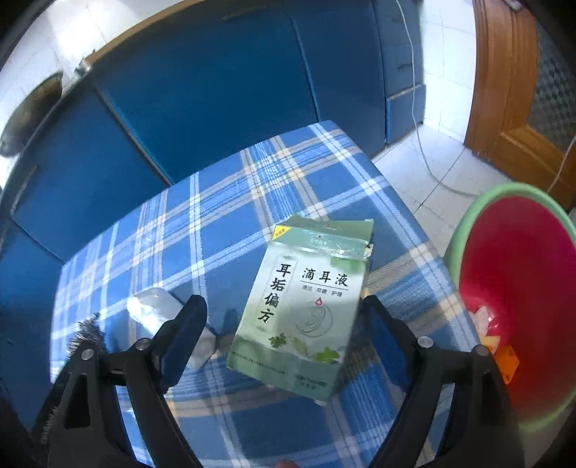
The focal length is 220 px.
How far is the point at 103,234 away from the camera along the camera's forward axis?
0.853ft

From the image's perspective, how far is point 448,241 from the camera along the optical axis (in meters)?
0.640

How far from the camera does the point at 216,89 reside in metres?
0.387

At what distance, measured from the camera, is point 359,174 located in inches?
6.68

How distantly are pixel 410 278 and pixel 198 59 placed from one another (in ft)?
1.664

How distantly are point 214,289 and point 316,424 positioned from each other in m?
0.113

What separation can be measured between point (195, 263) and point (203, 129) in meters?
0.393

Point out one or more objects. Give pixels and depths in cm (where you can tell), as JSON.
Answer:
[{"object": "green medicine box", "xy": [306, 302], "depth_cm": 10.3}, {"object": "wooden door", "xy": [504, 90]}]

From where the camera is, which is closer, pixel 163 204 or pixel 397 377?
pixel 397 377

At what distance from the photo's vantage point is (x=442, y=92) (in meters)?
0.717

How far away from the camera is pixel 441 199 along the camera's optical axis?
724 millimetres

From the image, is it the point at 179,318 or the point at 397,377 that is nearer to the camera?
the point at 397,377

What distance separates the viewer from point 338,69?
0.513 meters

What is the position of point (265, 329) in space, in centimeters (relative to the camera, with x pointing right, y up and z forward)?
(-1.0, -4.4, 10.1)

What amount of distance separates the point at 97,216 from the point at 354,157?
0.547m

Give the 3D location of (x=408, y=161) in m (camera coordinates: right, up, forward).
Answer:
(0.568, 0.352, 0.863)

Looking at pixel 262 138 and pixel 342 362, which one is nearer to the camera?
pixel 342 362

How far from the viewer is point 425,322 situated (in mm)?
99
